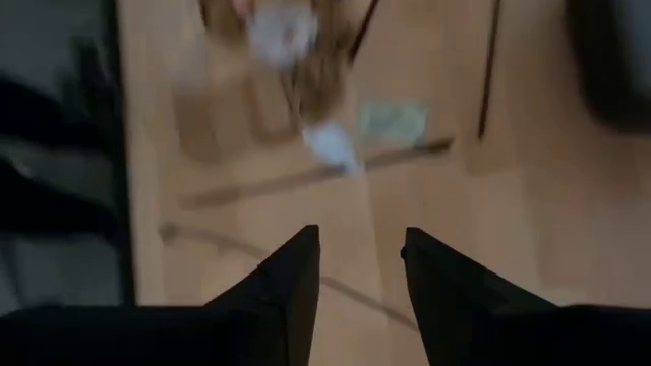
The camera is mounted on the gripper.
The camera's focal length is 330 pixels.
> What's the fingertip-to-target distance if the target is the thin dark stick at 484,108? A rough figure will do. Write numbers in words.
Nine inches.
